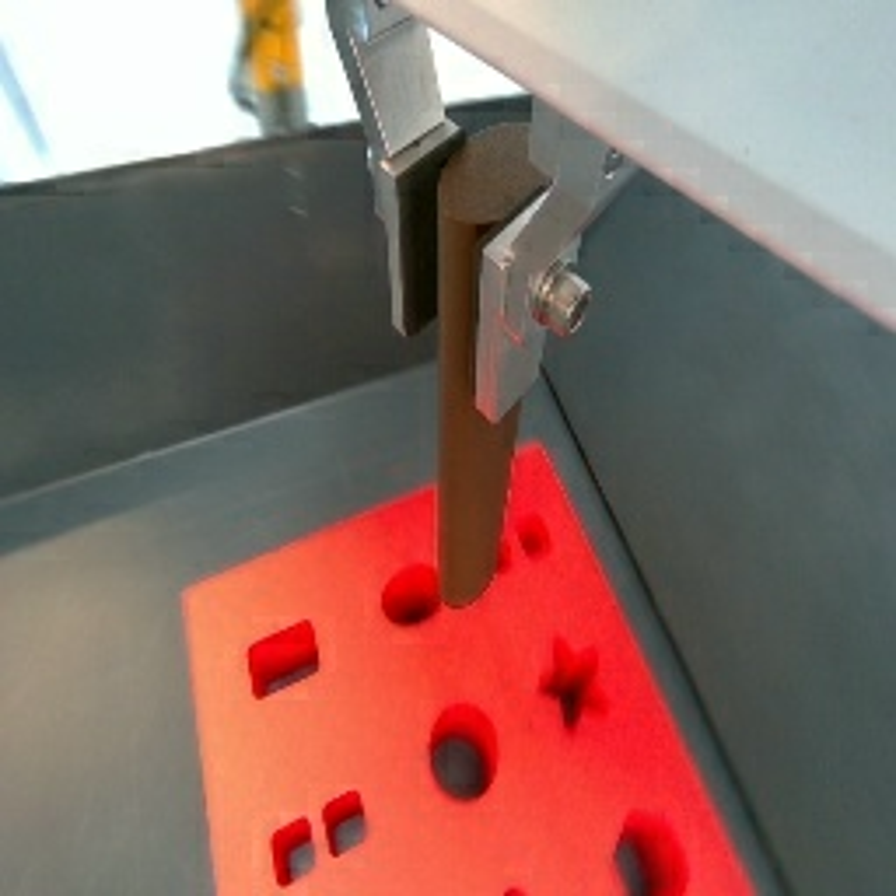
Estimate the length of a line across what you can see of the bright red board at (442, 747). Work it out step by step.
True size ≈ 23.2 cm
Edge pixels: (210, 841), (645, 667)
Apparent size = √((645 − 210)² + (841 − 667)²) = 469 px
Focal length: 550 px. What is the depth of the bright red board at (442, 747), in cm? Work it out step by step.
Distance = focal length × true size / apparent size = 550 × 23.2 / 469 = 27.2 cm
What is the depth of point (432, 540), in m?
0.33
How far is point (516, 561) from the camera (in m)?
0.33
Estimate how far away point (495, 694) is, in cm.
29.1
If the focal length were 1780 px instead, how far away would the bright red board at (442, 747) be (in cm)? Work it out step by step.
Distance = focal length × true size / apparent size = 1780 × 23.2 / 469 = 88.1 cm
